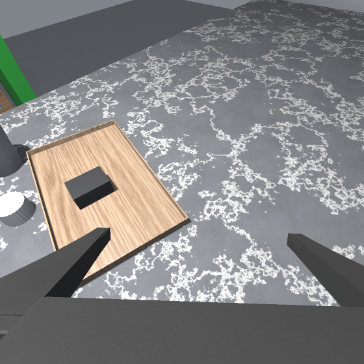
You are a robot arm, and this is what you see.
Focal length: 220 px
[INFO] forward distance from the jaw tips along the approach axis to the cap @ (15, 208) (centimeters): 20.7
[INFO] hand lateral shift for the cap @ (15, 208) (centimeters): left 27.7
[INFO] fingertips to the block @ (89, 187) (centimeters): 29.1
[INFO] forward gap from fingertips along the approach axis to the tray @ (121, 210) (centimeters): 23.6
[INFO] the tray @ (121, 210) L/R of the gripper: left
